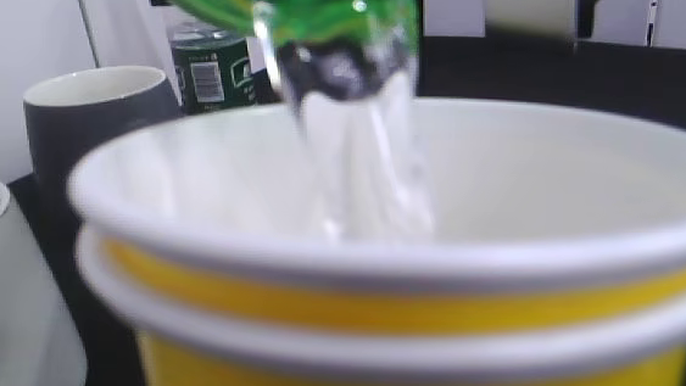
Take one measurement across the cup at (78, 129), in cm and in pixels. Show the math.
Real span: about 8.8 cm
Edge pixels: (35, 176), (137, 66)
Apparent span = sqrt((137 - 35)^2 + (176 - 66)^2) = 150 px
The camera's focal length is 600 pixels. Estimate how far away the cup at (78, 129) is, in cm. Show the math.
Distance from the camera = focal length * real span / apparent span = 600 * 8.8 / 150 = 35.2 cm
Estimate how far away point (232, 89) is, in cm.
45.7
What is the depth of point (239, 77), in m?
0.458
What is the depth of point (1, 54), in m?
0.415
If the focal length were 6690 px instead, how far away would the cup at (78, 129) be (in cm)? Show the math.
Distance from the camera = focal length * real span / apparent span = 6690 * 8.8 / 150 = 392.5 cm
